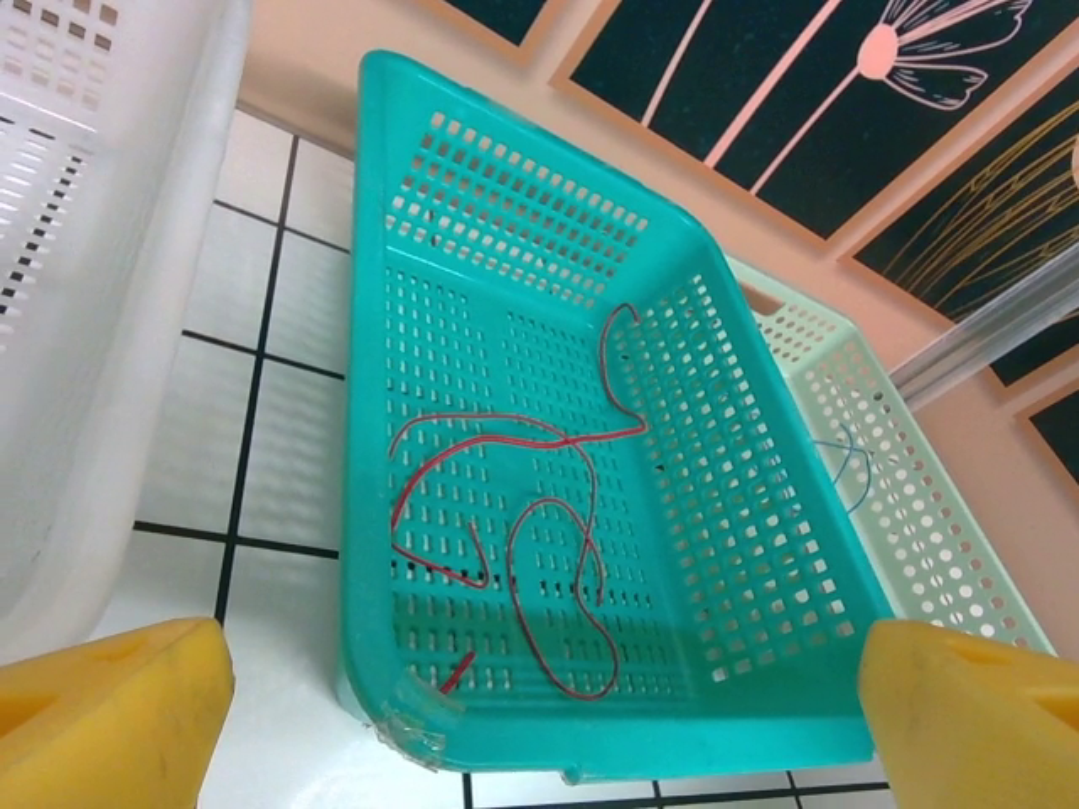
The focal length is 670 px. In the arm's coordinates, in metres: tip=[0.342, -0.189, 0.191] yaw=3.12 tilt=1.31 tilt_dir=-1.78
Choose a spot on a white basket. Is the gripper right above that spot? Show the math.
White basket: pixel (118, 88)
Spot straight below the gripper: below the picture
Error right in the picture ≈ -0.157 m
Error up in the picture ≈ 0.295 m
Picture right, in the arm's axes = (cos(yaw), sin(yaw)) = (cos(3.12), sin(3.12)) = (-1.000, 0.022)
Picture up, in the arm's axes = (-sin(yaw), cos(yaw)) = (-0.022, -1.000)
Move = error right × picture right + error up × picture up = -0.157 × (-1.000, 0.022) + 0.295 × (-0.022, -1.000) = (0.151, -0.298) m
New position = tip + move = (0.342, -0.189) + (0.151, -0.298) = (0.493, -0.487) m
Length of the move = √(0.151² + (-0.298)²) = 0.334 m
Lined up (within 0.02 m)? 0.334 ≥ 0.02, so no
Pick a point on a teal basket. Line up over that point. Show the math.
Teal basket: pixel (503, 243)
Spot straight below the gripper: below the picture
Error right in the picture ≈ 0.059 m
Error up in the picture ≈ 0.350 m
Picture right, in the arm's axes = (cos(yaw), sin(yaw)) = (cos(3.12), sin(3.12)) = (-1.000, 0.022)
Picture up, in the arm's axes = (-sin(yaw), cos(yaw)) = (-0.022, -1.000)
Move = error right × picture right + error up × picture up = 0.059 × (-1.000, 0.022) + 0.350 × (-0.022, -1.000) = (-0.067, -0.349) m
New position = tip + move = (0.342, -0.189) + (-0.067, -0.349) = (0.275, -0.538) m
Length of the move = √((-0.067)² + (-0.349)²) = 0.355 m
Lined up before moving (within 0.02 m)? 0.355 ≥ 0.02, so no
